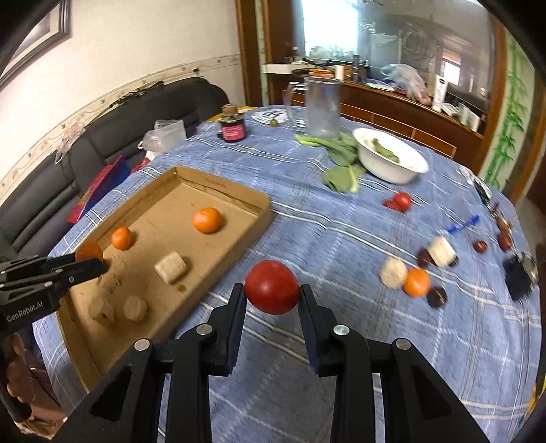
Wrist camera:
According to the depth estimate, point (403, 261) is 222 millimeters from the camera.
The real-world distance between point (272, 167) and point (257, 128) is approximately 210 millimeters.
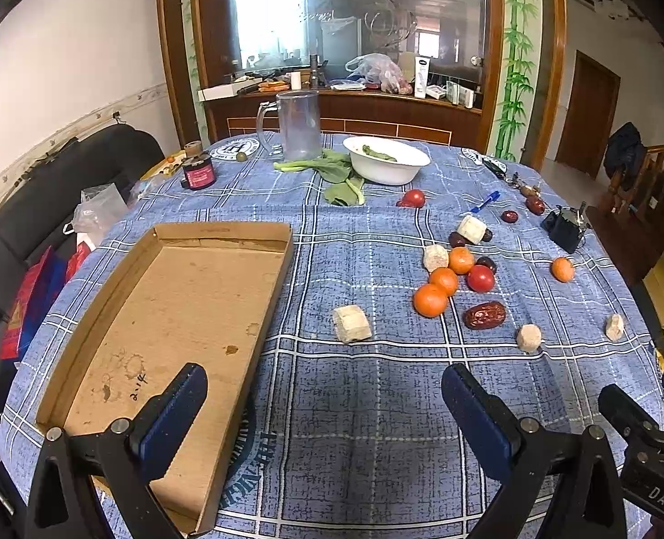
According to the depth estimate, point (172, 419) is 69 millimeters from the camera.
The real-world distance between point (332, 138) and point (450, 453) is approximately 661 millimeters.
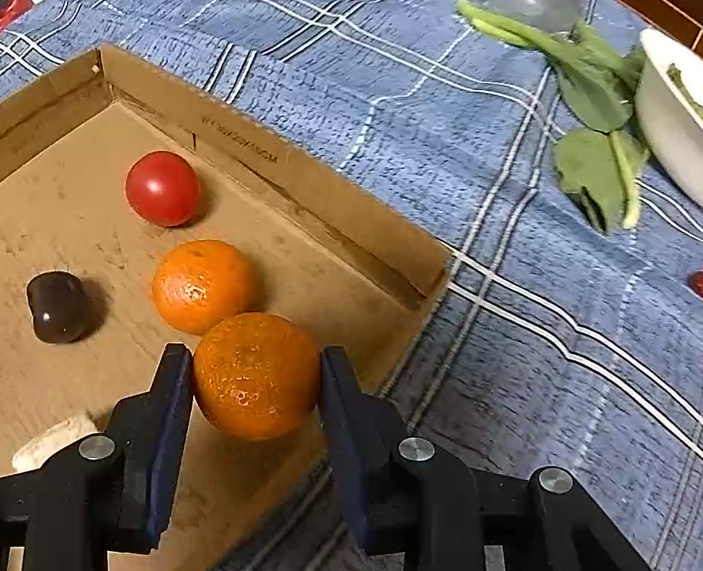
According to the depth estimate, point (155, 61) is 232 millimeters from the camera.
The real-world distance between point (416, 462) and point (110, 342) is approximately 127 millimeters.
